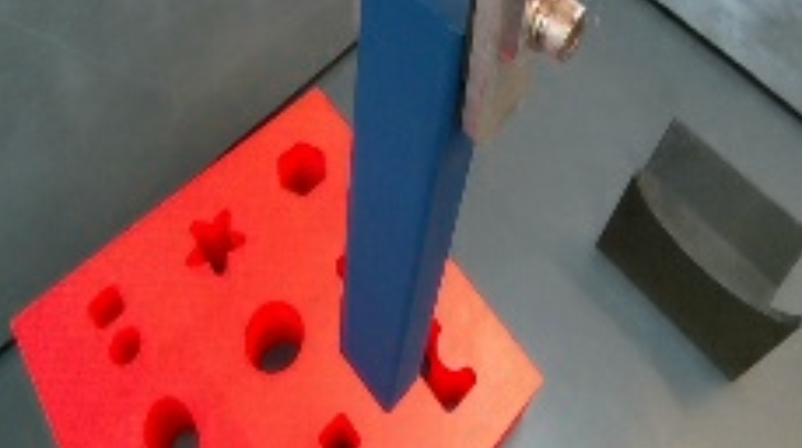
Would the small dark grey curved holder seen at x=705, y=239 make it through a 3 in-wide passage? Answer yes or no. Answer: No.
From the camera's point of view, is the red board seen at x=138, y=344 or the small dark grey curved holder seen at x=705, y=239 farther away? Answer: The small dark grey curved holder.
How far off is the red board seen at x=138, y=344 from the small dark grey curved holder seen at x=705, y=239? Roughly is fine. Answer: 43 cm.
